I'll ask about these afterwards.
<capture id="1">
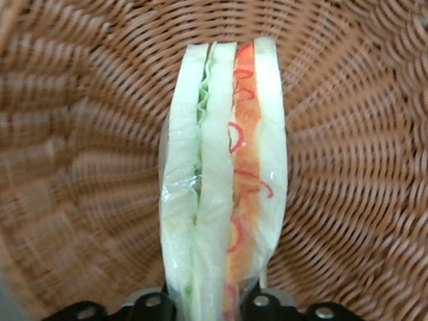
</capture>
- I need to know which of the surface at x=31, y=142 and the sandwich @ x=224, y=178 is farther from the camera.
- The surface at x=31, y=142.
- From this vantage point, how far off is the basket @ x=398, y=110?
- About 21.6 centimetres.
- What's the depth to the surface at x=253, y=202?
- About 14.4 centimetres.
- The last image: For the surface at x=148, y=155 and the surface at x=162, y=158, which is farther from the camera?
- The surface at x=148, y=155.
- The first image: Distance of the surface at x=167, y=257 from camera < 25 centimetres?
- Yes.
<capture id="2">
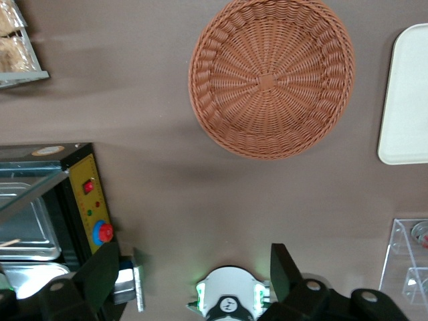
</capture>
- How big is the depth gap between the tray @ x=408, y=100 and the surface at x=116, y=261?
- About 36.2 centimetres.
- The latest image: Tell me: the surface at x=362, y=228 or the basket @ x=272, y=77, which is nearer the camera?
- The basket @ x=272, y=77.
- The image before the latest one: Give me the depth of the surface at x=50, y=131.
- About 24.0 centimetres.
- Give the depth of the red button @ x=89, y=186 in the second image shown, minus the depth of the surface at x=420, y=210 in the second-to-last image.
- 35.5 centimetres.
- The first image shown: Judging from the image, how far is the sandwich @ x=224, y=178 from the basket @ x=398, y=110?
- About 13.2 centimetres.
